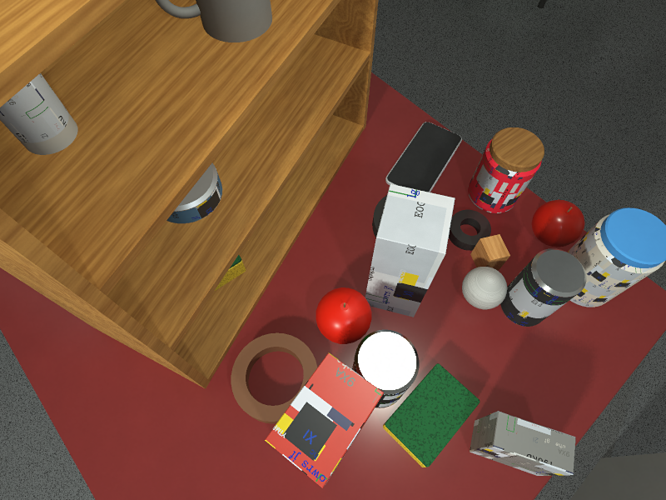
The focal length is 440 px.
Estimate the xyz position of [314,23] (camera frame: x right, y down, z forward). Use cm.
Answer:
(-1.9, -23.3, 44.8)

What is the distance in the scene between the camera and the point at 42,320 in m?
0.629

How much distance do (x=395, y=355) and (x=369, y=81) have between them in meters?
0.448

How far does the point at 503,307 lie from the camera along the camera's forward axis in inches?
24.79

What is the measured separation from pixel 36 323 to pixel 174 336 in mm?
317

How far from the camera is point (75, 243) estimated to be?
32.6 cm

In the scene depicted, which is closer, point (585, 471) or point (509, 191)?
point (509, 191)

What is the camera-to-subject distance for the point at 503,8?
1.995 meters

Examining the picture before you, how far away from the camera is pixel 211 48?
429mm

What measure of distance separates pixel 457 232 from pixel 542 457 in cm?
32.9

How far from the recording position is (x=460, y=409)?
1.789ft

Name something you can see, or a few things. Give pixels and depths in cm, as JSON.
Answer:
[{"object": "phone", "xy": [424, 158], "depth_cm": 76.0}, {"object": "jar", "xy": [618, 254], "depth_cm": 52.7}, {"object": "box", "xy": [524, 445], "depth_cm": 47.1}]

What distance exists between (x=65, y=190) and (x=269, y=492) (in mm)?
410

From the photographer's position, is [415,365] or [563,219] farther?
[563,219]

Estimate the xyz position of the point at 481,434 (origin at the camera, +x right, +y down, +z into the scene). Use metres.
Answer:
(0.178, 0.221, 0.521)

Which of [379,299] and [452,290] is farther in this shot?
[452,290]

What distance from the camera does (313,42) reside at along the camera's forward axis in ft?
2.183

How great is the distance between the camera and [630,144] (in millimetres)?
1619
